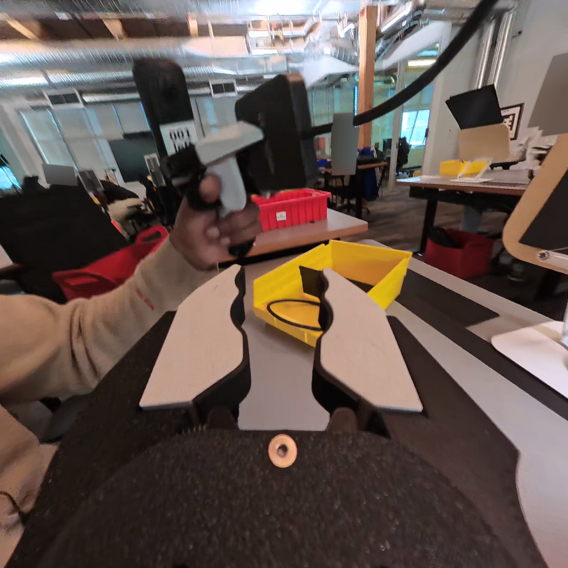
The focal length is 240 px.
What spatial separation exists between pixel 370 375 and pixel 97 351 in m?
0.38

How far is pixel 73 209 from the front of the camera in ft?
3.23

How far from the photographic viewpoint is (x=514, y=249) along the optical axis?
1.181ft

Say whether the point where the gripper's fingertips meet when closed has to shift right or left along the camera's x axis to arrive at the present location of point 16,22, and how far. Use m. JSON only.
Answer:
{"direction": "left", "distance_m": 3.604}

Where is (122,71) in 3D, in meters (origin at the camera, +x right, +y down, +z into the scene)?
(-2.962, -3.888, 4.365)

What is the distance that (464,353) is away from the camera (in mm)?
391

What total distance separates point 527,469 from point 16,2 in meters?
4.43

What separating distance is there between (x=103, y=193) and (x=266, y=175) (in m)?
4.18

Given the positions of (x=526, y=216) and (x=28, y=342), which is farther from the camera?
(x=526, y=216)

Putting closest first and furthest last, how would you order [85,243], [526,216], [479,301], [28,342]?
[28,342]
[526,216]
[479,301]
[85,243]

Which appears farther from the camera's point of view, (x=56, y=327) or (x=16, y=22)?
(x=16, y=22)

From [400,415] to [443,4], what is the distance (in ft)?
16.45

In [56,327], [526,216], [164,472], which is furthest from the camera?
[526,216]

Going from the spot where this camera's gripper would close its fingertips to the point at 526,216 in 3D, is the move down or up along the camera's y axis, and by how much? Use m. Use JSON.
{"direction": "up", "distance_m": 0.092}

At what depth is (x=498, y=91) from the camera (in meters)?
3.70

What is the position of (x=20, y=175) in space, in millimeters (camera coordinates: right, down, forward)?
(-5333, -2191, 4829)

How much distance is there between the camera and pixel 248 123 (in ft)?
0.54

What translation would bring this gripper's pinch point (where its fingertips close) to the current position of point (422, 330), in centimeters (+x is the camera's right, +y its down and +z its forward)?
(26.1, 9.6, 30.4)

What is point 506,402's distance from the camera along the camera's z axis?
0.31m

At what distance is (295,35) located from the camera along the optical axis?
446.0 centimetres

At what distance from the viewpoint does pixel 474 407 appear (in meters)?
0.06

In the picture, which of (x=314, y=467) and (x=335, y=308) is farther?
(x=335, y=308)

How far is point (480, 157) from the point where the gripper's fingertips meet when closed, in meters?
2.27

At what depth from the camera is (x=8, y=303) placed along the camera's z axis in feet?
0.95

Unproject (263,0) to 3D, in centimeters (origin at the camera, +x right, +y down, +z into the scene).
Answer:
(-23.7, -321.7, 270.7)

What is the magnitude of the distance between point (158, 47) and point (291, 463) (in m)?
6.16

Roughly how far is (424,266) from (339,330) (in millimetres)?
702
